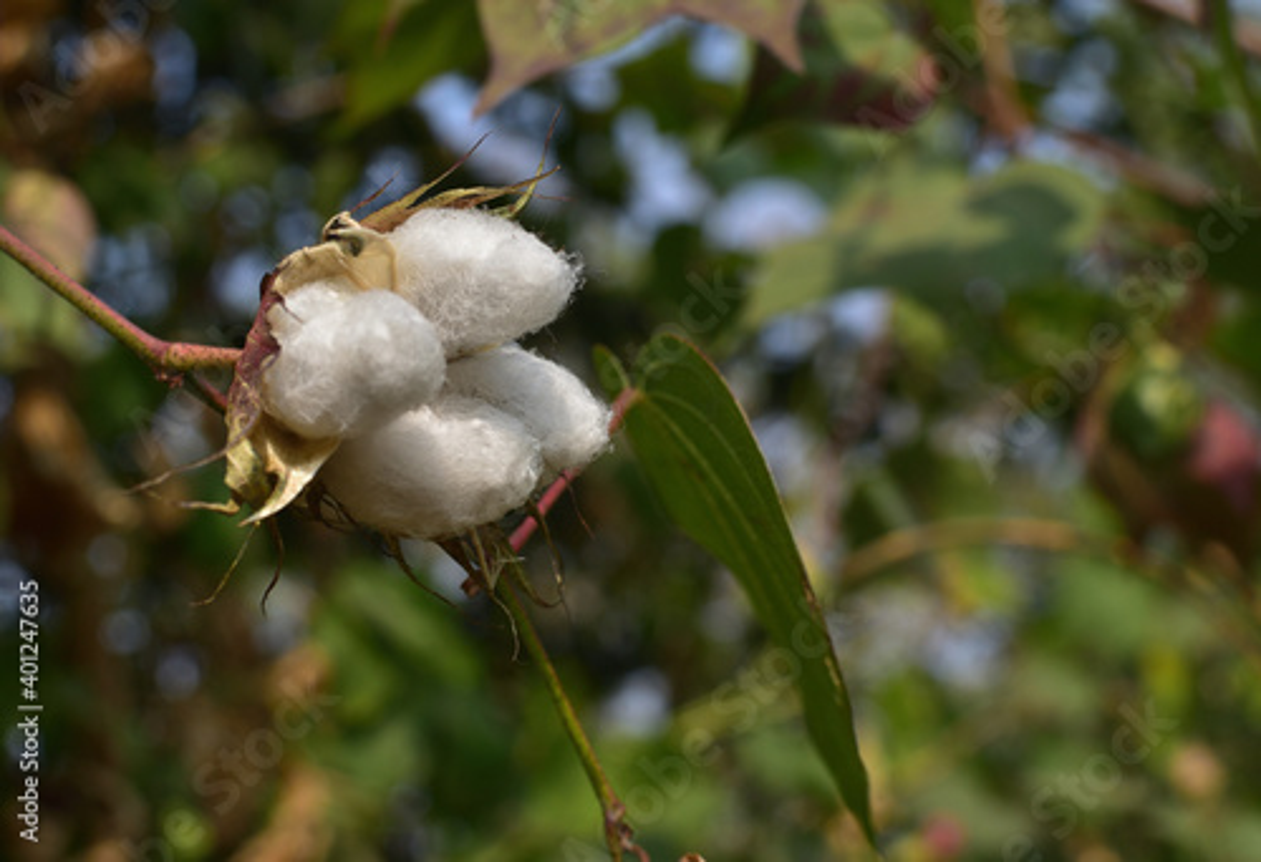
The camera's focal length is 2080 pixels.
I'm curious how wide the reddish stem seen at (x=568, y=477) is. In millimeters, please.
~2 mm

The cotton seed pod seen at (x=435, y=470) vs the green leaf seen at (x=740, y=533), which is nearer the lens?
the cotton seed pod

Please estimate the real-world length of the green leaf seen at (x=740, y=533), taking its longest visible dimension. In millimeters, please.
~91 mm

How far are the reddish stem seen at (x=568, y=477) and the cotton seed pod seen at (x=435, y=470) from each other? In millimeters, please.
~36 mm

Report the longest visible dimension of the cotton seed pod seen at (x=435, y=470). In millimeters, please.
~30 mm

